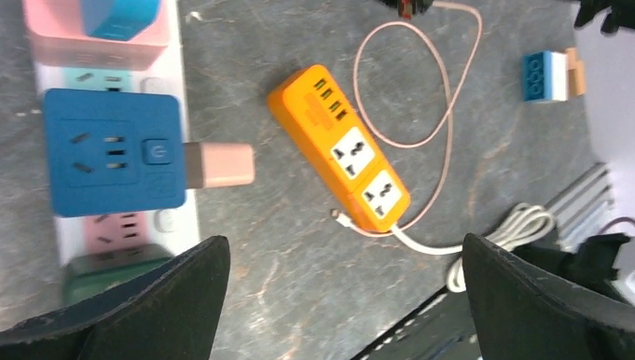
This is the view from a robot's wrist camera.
**The small pink plug at [218, 165] is it farther from camera than the white power strip at [189, 218]? True or false?**
false

**If you stretched a string from the white power strip at [189, 218] straight to the blue cube adapter at [114, 152], how long would it be? Tell me briefly.**
They're about 8.8 centimetres apart.

**Which one is closer to the lens, the blue cube adapter at [114, 152] or the spot at pixel [119, 229], in this image? Tell me briefly.**
The nearer one is the blue cube adapter at [114, 152].

**Along the viewing direction, how far away is the spot at pixel [144, 243]? Tell me briefly.**
26.1 centimetres or so.

**Measure the straight-line distance from the small pink plug at [218, 165] to the spot at pixel [365, 98]. Tell me briefly.**
Close to 19.8 centimetres.

